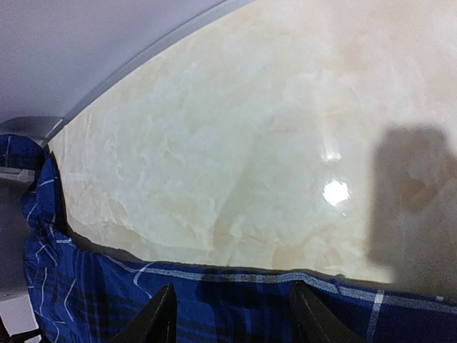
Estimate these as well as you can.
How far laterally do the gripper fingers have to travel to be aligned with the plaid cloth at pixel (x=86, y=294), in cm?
Estimate: 11.1 centimeters to the left.
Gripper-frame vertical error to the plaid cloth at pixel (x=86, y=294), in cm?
The gripper should go 6.2 centimeters down.
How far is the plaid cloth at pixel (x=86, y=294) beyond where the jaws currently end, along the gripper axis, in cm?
About 3.3 centimeters along the axis.
